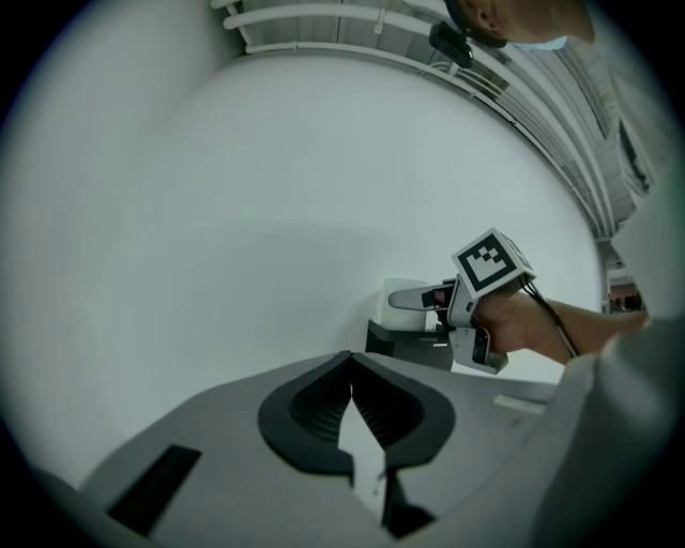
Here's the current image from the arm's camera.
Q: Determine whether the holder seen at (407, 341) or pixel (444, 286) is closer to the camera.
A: pixel (444, 286)
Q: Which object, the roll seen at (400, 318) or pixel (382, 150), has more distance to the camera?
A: pixel (382, 150)
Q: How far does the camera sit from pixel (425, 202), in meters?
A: 0.399 m
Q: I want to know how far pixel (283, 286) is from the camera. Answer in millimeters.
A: 331 mm
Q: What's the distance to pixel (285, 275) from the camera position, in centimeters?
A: 33.4 cm
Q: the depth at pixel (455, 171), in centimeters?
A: 43.6 cm
